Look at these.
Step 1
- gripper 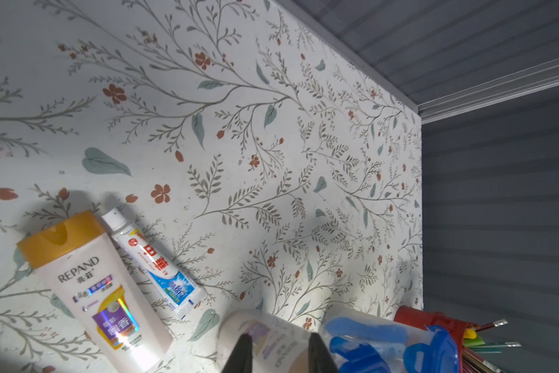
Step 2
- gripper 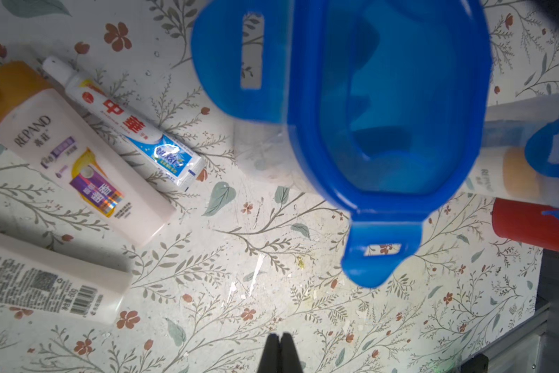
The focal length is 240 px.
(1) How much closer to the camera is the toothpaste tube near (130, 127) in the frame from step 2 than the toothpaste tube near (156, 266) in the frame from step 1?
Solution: 1.3 inches
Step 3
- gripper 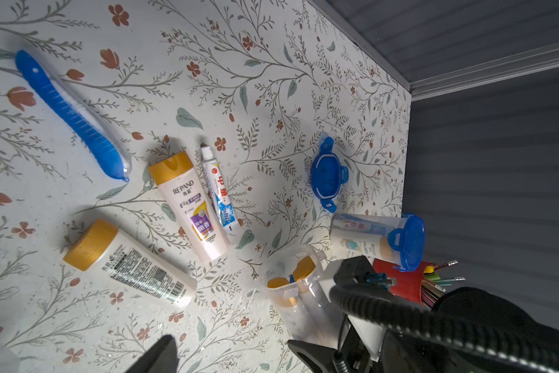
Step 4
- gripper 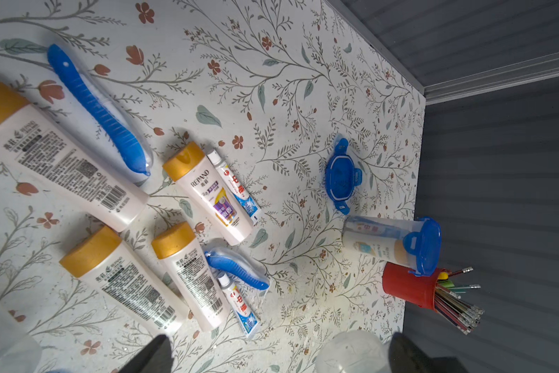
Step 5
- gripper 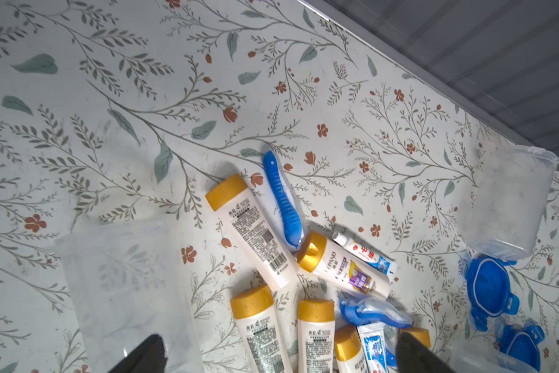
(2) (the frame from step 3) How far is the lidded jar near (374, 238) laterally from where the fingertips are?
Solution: right 6.6 inches
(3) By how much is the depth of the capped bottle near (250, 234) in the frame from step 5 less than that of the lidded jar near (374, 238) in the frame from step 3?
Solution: 6.4 inches
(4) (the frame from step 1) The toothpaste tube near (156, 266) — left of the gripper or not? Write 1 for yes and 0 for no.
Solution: 1
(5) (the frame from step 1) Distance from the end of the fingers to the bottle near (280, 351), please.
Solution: roughly 3.8 inches
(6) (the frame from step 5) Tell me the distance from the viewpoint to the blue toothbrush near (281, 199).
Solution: roughly 10.6 inches
